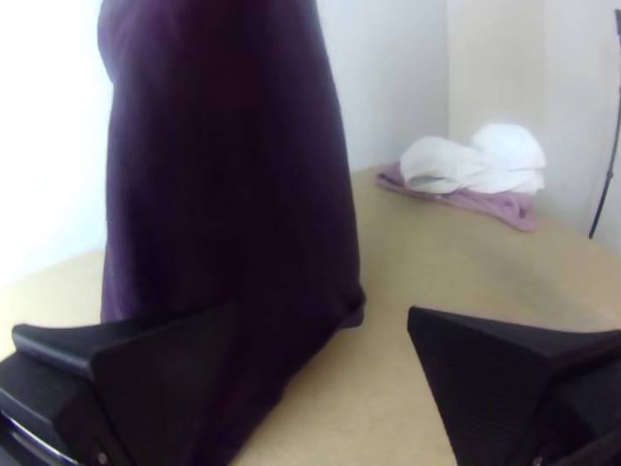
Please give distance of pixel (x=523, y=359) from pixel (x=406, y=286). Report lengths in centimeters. 27.4 cm
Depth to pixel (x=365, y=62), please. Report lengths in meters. It's 0.668 m away.
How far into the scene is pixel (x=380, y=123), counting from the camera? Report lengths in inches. Approximately 30.4 in.
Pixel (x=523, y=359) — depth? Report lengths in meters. Estimated at 0.046 m.
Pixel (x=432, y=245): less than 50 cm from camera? yes
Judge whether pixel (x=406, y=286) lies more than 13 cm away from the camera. yes
